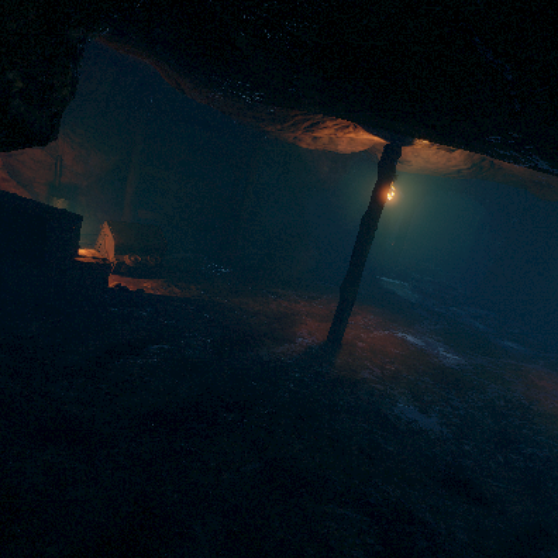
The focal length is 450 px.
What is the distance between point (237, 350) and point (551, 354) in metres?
11.9

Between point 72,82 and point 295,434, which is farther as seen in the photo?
point 295,434

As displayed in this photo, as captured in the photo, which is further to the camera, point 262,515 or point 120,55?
point 120,55

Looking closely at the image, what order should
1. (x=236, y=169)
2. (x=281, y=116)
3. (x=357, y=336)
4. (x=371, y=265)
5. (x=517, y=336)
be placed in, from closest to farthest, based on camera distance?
(x=281, y=116), (x=357, y=336), (x=236, y=169), (x=517, y=336), (x=371, y=265)

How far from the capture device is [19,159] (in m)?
13.2

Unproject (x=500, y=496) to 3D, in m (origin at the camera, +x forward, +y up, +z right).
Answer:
(6.42, -3.33, 3.40)

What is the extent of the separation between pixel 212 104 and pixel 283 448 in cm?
669

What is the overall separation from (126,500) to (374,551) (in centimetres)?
282

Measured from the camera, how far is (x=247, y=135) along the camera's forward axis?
1444cm

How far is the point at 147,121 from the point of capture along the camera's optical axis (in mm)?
13985

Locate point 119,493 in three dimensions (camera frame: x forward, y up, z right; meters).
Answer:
(4.91, -2.39, -1.76)

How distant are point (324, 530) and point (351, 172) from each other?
565 inches

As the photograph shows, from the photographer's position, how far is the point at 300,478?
228 inches

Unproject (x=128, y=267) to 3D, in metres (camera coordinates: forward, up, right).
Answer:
(12.19, 0.27, -3.89)

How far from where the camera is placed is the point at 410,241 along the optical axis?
28.6 meters

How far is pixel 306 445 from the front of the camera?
21.1 ft

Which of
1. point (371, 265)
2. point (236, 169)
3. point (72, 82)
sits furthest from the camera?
point (371, 265)

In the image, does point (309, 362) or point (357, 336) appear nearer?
point (309, 362)

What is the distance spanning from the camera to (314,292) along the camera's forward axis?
49.4 ft

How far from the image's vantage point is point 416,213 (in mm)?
28846

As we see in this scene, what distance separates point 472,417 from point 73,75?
28.0 feet

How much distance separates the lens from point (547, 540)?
5.69m

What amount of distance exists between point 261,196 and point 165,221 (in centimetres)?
374
